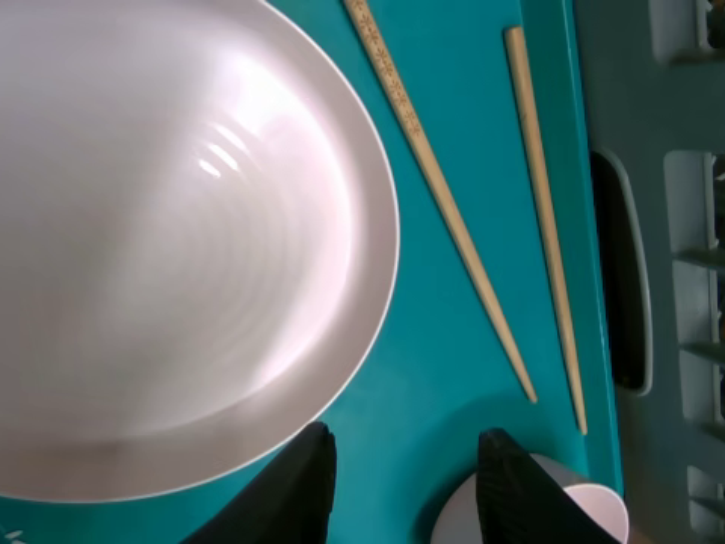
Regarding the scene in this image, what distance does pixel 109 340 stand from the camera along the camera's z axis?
0.193m

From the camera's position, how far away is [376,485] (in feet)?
0.848

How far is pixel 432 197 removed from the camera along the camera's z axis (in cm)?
22.0

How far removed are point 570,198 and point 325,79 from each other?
5.32 inches

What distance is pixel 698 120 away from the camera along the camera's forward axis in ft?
0.569

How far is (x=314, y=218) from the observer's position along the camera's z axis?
20.3 cm

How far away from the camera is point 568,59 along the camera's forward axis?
20.8 centimetres

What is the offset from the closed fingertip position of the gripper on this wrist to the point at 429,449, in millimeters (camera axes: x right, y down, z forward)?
(29, 62, 168)

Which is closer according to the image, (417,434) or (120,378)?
(120,378)

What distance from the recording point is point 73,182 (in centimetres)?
17.4

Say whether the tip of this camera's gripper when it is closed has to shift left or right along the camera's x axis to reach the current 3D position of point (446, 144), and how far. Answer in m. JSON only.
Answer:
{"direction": "right", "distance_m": 0.029}

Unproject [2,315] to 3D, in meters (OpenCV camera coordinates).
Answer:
(-0.123, 0.015, 0.179)

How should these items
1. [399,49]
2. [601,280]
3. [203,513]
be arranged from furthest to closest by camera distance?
1. [601,280]
2. [203,513]
3. [399,49]

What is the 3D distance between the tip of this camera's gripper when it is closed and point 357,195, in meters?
0.125

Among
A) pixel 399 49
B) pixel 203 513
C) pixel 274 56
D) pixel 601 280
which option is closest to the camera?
pixel 274 56

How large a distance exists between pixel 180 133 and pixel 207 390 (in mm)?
103

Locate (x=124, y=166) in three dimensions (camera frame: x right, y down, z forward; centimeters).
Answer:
(-8.2, -3.6, 17.8)

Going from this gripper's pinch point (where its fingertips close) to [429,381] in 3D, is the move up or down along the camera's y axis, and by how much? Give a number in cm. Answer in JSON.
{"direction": "down", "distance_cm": 2.2}

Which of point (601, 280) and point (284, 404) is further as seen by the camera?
point (601, 280)

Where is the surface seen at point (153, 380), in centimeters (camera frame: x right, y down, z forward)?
(-8.2, 4.3, 20.2)

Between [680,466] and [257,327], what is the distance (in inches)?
10.18

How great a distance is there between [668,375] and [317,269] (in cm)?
19.6

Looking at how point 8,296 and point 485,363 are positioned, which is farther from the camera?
point 485,363

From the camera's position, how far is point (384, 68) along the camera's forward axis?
0.192m

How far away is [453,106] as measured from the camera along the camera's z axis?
8.28 inches

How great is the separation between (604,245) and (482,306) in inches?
2.88

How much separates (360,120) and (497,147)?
0.248ft
